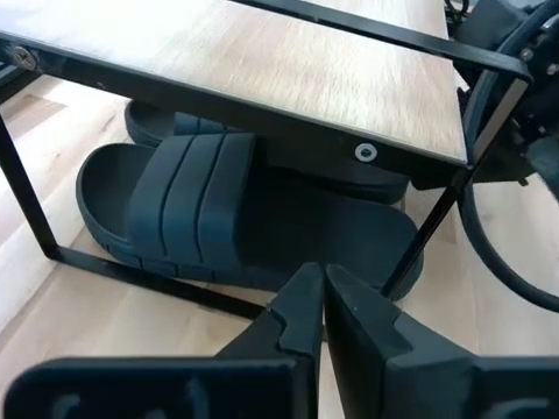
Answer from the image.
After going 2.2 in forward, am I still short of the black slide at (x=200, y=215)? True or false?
True.

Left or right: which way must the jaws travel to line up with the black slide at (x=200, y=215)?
Left.

